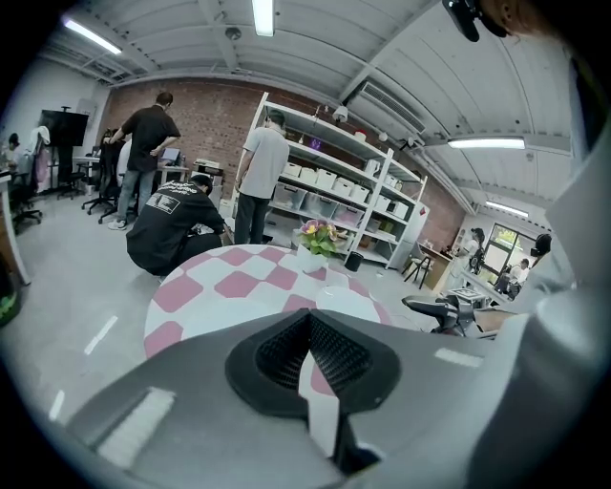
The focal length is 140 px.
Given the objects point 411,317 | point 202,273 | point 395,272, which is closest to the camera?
point 202,273

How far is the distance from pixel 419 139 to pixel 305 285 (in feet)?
11.291

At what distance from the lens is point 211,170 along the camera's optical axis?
1809mm

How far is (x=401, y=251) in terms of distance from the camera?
266.1cm

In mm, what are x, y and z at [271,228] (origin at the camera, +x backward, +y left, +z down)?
(-2228, 566, -209)

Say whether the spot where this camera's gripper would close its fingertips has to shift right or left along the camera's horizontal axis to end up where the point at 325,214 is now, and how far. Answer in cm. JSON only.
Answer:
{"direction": "right", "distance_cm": 24.4}

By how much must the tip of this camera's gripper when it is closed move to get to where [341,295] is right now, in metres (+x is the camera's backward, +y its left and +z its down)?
(-0.218, -0.073, 0.075)

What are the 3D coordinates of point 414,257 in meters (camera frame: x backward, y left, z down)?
(-2.538, -2.185, 0.315)

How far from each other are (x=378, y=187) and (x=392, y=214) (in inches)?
24.33

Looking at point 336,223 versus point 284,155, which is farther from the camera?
point 336,223

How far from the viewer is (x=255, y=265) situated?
0.349 metres

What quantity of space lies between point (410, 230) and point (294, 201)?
7.669 ft

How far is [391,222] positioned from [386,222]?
222 mm

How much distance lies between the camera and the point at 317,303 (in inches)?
10.96

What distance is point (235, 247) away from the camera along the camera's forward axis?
1.276 ft

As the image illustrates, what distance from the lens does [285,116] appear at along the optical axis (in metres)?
1.588

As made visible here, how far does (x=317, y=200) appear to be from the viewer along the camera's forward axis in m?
1.910

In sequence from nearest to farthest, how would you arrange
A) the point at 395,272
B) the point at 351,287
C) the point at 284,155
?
the point at 351,287
the point at 284,155
the point at 395,272

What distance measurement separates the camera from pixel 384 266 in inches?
109.58

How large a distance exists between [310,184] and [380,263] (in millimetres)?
2249

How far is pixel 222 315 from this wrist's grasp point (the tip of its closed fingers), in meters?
0.163

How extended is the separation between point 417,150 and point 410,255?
7.277ft

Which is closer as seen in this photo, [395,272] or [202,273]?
[202,273]

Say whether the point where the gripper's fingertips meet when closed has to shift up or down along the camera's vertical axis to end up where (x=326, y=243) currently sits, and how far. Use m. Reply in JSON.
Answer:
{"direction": "up", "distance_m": 0.051}

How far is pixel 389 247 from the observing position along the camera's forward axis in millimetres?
2750

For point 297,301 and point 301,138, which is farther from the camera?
point 301,138

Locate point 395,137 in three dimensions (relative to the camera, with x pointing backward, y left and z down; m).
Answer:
(-2.193, -1.726, -2.058)
